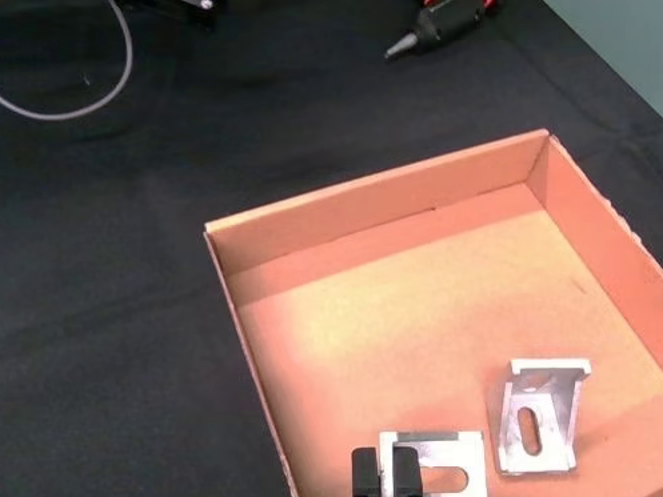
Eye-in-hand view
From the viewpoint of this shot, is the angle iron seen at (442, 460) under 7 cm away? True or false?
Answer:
false
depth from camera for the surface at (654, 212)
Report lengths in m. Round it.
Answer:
0.32 m
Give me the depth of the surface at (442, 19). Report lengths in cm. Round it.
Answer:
39 cm
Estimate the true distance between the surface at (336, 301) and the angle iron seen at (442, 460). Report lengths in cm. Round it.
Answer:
13 cm
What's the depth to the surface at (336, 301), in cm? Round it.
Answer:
28 cm
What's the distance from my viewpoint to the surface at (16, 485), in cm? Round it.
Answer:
22 cm
